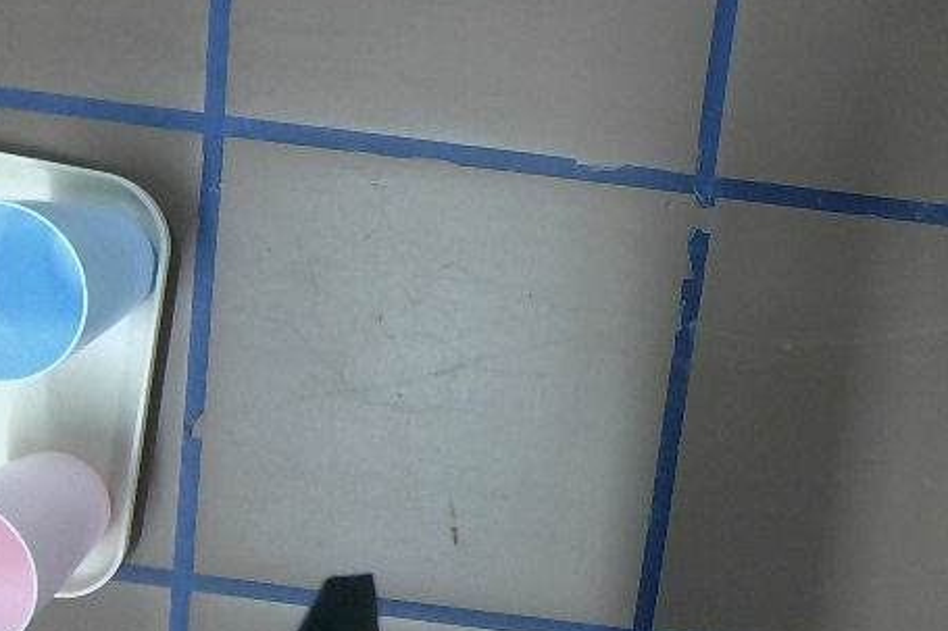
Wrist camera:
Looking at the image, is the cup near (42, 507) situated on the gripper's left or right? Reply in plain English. Relative to my fingers, the cup near (42, 507) is on my left.
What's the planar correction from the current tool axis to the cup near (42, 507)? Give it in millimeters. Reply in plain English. To line the gripper up with the cup near (42, 507) in its own frame, it should move 266 millimeters left and 93 millimeters down.
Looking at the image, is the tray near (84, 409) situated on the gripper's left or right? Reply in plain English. Relative to my fingers, the tray near (84, 409) is on my left.
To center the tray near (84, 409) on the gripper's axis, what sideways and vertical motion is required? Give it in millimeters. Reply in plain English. Aligning the claw with the tray near (84, 409) in the gripper's own frame takes 273 millimeters left and 63 millimeters down.
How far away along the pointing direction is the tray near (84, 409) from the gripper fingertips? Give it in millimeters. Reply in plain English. Along the gripper's pointing direction, the tray near (84, 409) lies ahead of the fingertips by 322 millimeters.
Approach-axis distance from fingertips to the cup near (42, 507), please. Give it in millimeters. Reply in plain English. To be level with the cup near (42, 507), the gripper must still advance 269 millimeters.
